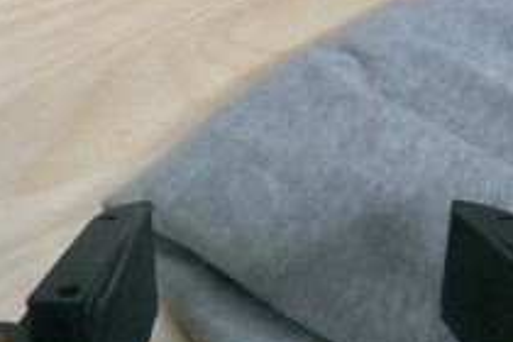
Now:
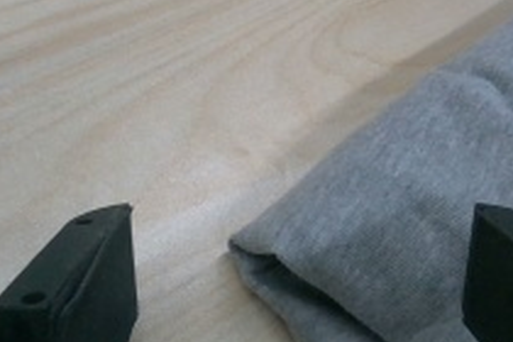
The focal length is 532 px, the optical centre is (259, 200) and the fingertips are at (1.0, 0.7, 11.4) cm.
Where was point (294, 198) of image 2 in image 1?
[151, 163]
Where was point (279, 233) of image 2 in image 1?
[134, 192]
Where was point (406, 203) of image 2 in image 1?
[251, 160]
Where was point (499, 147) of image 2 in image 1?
[344, 111]
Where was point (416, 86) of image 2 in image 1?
[281, 62]
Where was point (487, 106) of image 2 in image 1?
[339, 77]
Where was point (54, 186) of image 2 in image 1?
out of view
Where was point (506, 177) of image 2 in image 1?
[347, 134]
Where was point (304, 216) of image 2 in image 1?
[156, 176]
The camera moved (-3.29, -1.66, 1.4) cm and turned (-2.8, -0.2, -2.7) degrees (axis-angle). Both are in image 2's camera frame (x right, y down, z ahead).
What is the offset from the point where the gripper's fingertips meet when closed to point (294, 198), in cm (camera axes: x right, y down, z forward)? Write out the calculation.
Same point in image 1: (151, 163)
Lens distortion: small
Corrected for the turn = (151, 163) rotated by (2.8, 0.2, 2.7) degrees = (155, 132)
Parallax in x = 155 − 294 = -139 px
Pixels from centre = 155 − 259 = -104 px
Depth = (focal length × move right − pixels from centre × move ahead) / parallax = (532 × (-3.29) − (-104) × 1.4) / (-139) = (-1750.28 − (-145.6)) / (-139) = -1604.68 / (-139) = 11.5 cm
Right of the camera = (x − centre x) × depth / focal length = (294 − 259) × 11.5 / 532 = 0.8 cm
Down from the camera = (y − centre y) × depth / focal length = (198 − 200) × 11.5 / 532 = 0.0 cm
Offset = (right, down, depth) − fingertips = (0.8, 0.0, 11.5) − (1.0, 0.7, 11.4) = (-0.2, -0.7, 0.1) cm
Would closing now pinch that exact spot? yes
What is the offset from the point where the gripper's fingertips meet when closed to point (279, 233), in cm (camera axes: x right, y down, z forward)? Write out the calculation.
Same point in image 1: (134, 192)
Lens distortion: small
Corrected for the turn = (134, 192) rotated by (2.8, 0.2, 2.7) degrees = (137, 160)
Parallax in x = 137 − 279 = -142 px
Pixels from centre = 137 − 259 = -122 px
Depth = (focal length × move right − pixels from centre × move ahead) / parallax = (532 × (-3.29) − (-122) × 1.4) / (-142) = (-1750.28 − (-170.8)) / (-142) = -1579.48 / (-142) = 11.1 cm
Right of the camera = (x − centre x) × depth / focal length = (279 − 259) × 11.1 / 532 = 0.4 cm
Down from the camera = (y − centre y) × depth / focal length = (233 − 200) × 11.1 / 532 = 0.7 cm
Offset = (right, down, depth) − fingertips = (0.4, 0.7, 11.1) − (1.0, 0.7, 11.4) = (-0.6, 0.0, -0.3) cm
Would closing now pinch that exact spot? yes
